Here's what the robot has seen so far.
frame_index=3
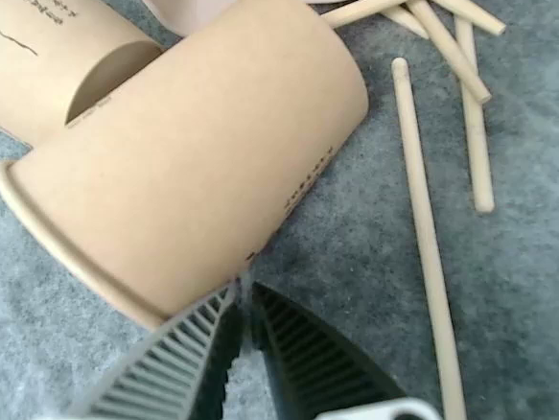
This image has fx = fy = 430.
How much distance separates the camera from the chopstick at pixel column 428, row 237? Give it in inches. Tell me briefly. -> The depth is 5.5 inches.
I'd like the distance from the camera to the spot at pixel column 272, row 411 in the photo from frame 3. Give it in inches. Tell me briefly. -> Its depth is about 5.6 inches.
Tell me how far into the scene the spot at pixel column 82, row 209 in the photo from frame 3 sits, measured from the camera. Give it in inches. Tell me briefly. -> 4.3 inches.
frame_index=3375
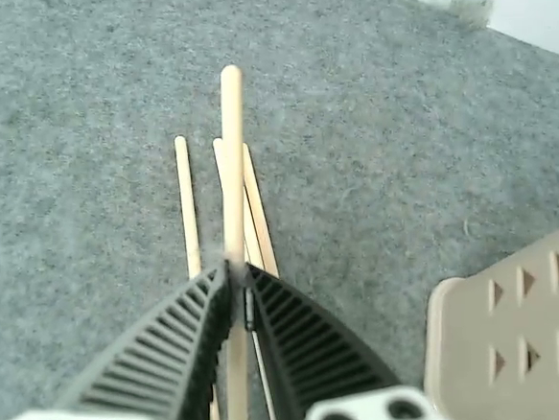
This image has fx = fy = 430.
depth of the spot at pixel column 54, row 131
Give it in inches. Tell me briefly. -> Maybe 8.2 inches.
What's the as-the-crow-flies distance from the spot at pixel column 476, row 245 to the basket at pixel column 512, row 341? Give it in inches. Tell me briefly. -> 3.5 inches or so.
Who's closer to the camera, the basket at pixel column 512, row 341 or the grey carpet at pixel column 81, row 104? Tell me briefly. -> The basket is in front.
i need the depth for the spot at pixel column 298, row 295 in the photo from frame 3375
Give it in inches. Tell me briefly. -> 4.4 inches, roughly.
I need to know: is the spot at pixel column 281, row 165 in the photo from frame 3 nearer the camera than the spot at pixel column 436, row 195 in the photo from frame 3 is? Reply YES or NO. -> YES
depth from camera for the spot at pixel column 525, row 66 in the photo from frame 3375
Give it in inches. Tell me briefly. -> About 12.0 inches from the camera.
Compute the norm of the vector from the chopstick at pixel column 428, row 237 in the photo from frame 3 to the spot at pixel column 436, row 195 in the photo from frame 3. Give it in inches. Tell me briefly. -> roughly 0.6 inches
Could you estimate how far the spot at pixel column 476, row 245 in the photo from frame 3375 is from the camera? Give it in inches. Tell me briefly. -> About 9.1 inches from the camera.
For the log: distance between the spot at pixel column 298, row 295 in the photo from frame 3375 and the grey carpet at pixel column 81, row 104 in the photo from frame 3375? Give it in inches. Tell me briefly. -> Estimated: 6.6 inches.
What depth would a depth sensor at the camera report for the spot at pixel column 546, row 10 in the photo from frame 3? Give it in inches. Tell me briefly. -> Roughly 6.0 inches from the viewpoint.
